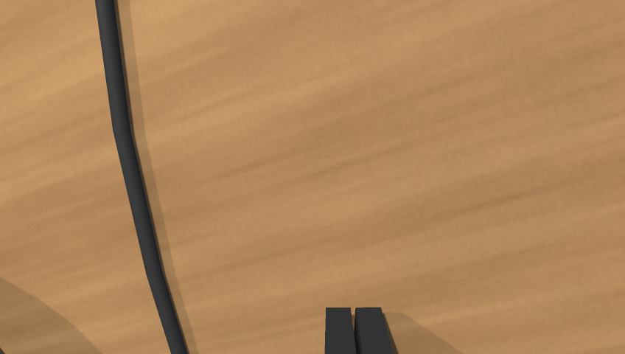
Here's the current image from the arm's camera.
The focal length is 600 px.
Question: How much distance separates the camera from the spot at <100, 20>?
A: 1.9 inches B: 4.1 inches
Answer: B

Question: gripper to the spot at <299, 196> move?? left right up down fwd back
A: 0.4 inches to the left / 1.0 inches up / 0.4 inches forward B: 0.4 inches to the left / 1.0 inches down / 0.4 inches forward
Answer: A

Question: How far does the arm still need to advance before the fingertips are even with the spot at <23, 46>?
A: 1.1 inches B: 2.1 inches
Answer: A

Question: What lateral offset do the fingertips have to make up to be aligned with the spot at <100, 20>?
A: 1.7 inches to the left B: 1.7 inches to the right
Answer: A

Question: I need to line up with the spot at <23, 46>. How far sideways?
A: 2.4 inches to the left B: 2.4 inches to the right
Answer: A

